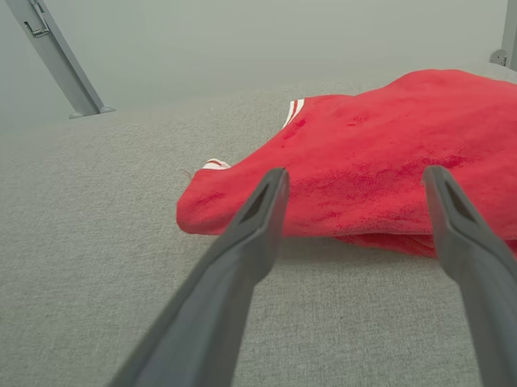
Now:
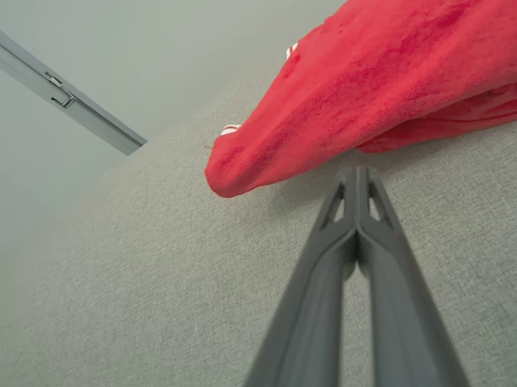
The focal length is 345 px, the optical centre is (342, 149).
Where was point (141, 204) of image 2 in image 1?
[80, 184]
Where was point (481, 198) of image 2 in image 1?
[417, 323]
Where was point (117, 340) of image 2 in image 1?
[1, 327]
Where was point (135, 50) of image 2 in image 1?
[133, 15]
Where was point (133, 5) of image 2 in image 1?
out of view
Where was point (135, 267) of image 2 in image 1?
[50, 254]
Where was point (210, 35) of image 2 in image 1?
[213, 35]
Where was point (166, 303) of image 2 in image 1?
[72, 308]
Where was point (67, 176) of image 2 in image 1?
out of view
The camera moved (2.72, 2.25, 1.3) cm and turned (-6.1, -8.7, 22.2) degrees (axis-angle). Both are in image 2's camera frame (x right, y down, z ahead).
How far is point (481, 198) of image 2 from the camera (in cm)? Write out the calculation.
In image 1: (417, 323)
Lens distortion: small
Without the rotation = (417, 323) rotated by (6.1, 8.7, -22.2) degrees = (524, 237)
Parallax in x = 524 - 481 = 43 px
Pixels from centre = 524 - 342 = 182 px
Depth = (focal length * move right - pixels from centre * move ahead) / parallax = (345 * 2.72 - 182 * 1.3) / 43 = (938.4 - 236.6) / 43 = 701.8 / 43 = 16.3 cm
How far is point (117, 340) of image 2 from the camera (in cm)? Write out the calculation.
In image 1: (1, 327)
Lens distortion: too large to triangulate
Depth by eye ≈ 22.6 cm
